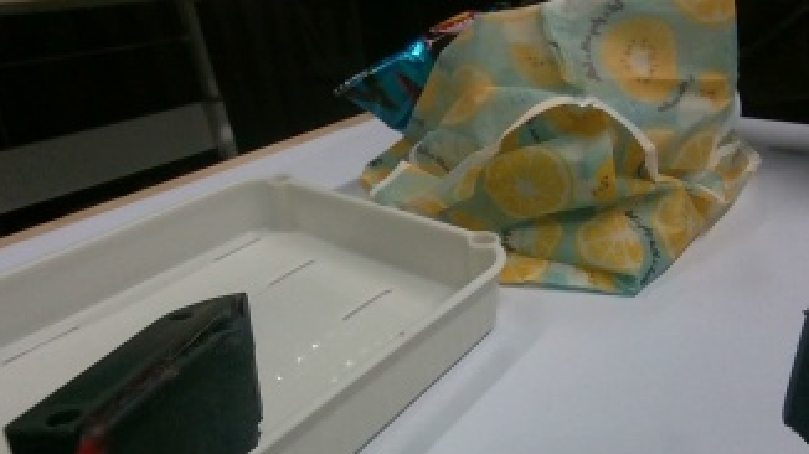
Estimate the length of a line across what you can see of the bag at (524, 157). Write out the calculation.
Physical size ≈ 24.3 cm
Edges: (362, 183), (733, 125)
Size in pixels = √((733 − 362)² + (183 − 125)²) = 376 px
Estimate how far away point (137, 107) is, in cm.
158.0
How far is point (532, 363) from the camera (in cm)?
25.0
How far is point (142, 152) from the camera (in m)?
1.641
